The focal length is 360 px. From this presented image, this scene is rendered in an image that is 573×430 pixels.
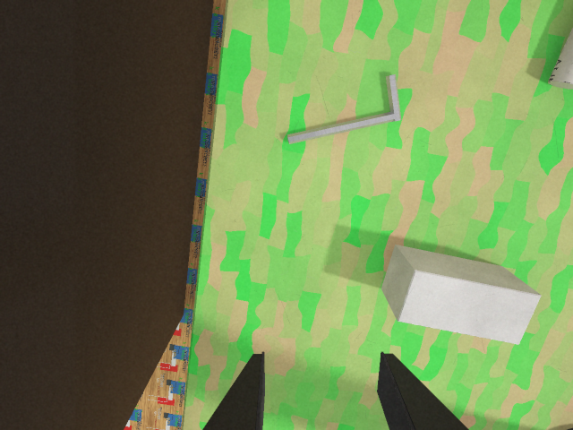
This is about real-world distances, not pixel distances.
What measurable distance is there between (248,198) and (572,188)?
26.2 cm

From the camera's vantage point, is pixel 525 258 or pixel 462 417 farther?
pixel 462 417

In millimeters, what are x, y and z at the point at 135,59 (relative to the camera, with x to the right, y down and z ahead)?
(-254, -261, 609)

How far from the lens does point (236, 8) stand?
25.8cm

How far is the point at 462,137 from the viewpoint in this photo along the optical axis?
28.2cm

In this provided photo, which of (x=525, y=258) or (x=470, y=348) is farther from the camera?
(x=470, y=348)

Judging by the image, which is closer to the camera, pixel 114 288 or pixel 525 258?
pixel 525 258

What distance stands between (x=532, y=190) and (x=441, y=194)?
7.2 cm

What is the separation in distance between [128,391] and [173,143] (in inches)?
23.47

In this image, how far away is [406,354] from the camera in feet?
1.108

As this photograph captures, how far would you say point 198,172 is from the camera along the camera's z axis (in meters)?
1.192

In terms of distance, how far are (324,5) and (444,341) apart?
0.300 m

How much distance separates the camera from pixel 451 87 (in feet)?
0.891

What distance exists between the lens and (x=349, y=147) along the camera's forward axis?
0.285 meters

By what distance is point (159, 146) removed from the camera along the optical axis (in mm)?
795

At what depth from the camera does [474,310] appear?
0.266 metres

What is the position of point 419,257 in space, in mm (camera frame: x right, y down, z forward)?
(105, 34, 287)

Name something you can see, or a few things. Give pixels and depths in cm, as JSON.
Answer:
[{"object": "box", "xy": [457, 295], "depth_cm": 26.2}, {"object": "hex key", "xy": [356, 123], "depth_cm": 27.3}]
